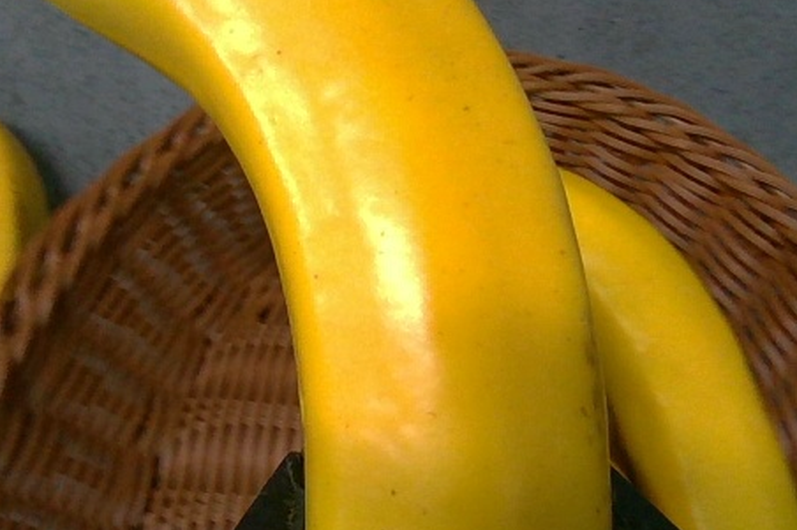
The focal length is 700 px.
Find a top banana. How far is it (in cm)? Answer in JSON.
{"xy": [358, 85], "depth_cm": 7.2}
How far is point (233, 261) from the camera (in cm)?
25.1
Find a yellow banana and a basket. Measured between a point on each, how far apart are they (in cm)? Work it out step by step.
Yellow banana: at (683, 397), depth: about 20.1 cm
Basket: at (115, 419), depth: about 21.2 cm
Difference across the image: about 16.7 cm
Depth difference = 21.2 - 20.1 = 1.1 cm
Total distance = sqrt(difference across the image^2 + depth difference^2) = sqrt(16.7^2 + 1.1^2) = 16.7 cm
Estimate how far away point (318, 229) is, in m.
0.07
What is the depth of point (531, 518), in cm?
6.9
